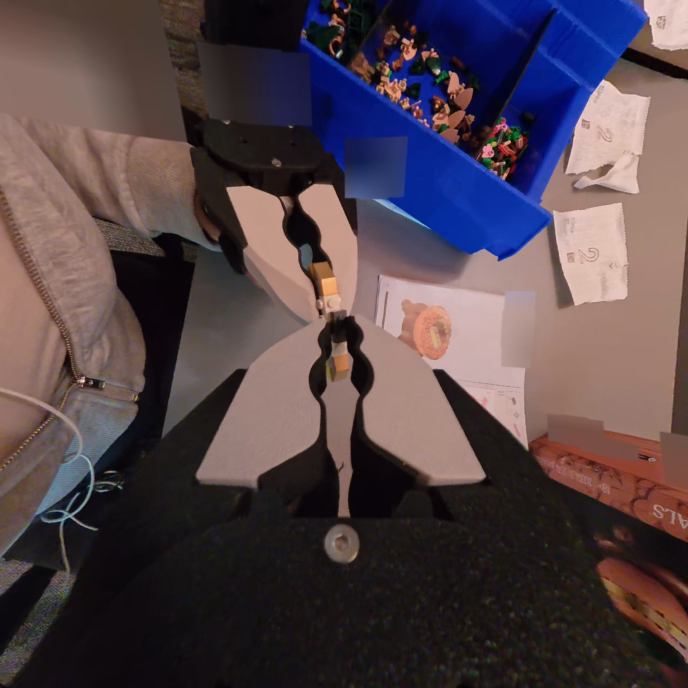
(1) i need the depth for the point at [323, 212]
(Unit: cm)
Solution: 16.9 centimeters
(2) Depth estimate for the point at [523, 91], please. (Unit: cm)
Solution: 31.2 centimeters
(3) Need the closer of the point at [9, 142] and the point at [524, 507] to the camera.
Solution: the point at [524, 507]
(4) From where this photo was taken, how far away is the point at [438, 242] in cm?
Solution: 31.0 centimeters
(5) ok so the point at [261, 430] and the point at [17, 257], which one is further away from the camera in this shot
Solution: the point at [17, 257]
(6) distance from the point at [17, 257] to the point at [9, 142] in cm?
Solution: 6.1 centimeters
